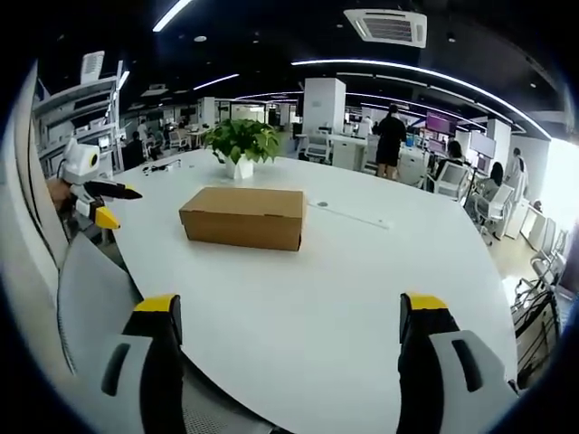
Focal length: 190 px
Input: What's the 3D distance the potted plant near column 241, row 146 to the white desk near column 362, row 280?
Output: Roughly 710 millimeters
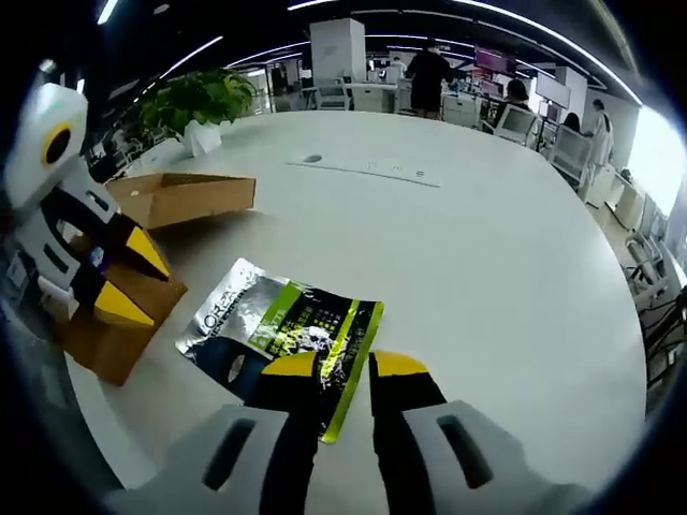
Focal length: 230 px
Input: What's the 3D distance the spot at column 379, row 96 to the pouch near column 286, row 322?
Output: Roughly 3063 millimeters
